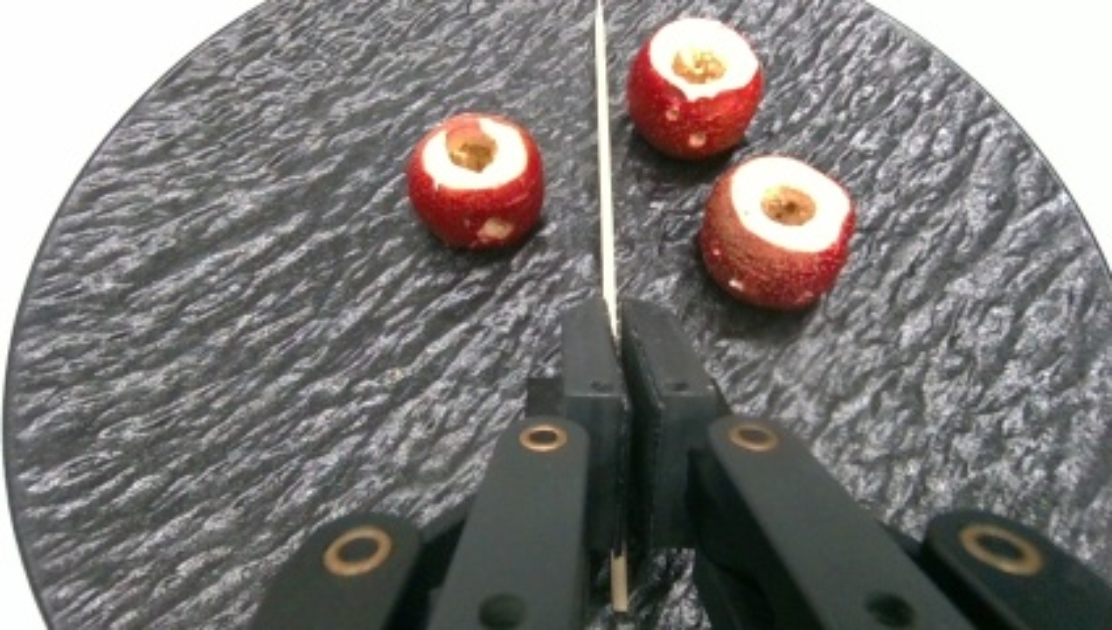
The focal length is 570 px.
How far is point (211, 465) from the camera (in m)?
0.10
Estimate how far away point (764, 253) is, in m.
0.10
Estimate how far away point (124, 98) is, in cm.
16.0
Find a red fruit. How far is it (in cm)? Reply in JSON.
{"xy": [476, 169], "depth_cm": 11.6}
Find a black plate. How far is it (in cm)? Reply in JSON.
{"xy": [276, 358], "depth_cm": 10.8}
